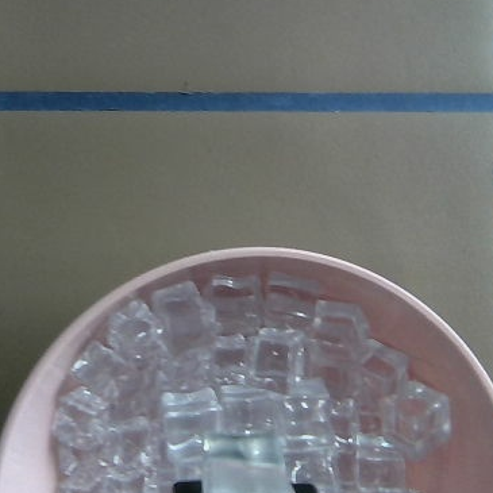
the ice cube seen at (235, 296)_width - 21 mm
